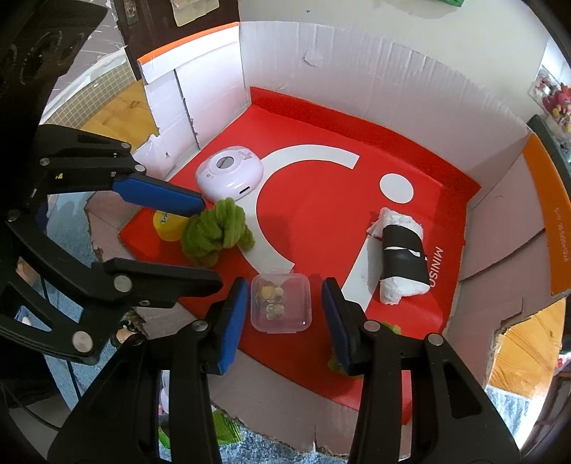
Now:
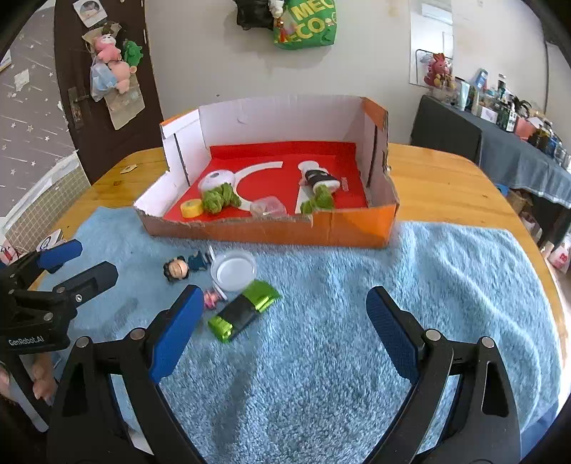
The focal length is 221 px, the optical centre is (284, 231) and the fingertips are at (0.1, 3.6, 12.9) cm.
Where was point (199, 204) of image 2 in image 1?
[181, 225]
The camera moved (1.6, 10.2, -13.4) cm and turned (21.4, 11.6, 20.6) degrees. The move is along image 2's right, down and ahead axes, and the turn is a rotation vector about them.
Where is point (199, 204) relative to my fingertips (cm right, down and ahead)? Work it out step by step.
In image 1: (181, 225)
Lens distortion: small
Corrected for the turn = (181, 225) rotated by (-21.4, -11.6, -20.6) degrees = (128, 371)
Shift in y = 371 - 204 = 167 px
Pixels from centre = 371 - 231 = 140 px
Depth = (focal length * move down - pixels from centre * move ahead) / shift = (221 * 10.2 - 140 * (-13.4)) / 167 = (2254.2 - (-1876)) / 167 = 4130.2 / 167 = 24.7 cm
Right of the camera ~ -10.1 cm
Down from the camera ~ -3.2 cm
From the fingertips = (right, down, depth) - fingertips = (-10.1, -3.2, 24.7) - (0.1, 3.6, 12.9) = (-10.2, -6.8, 11.8) cm
Would the fingertips close on that exact spot? no
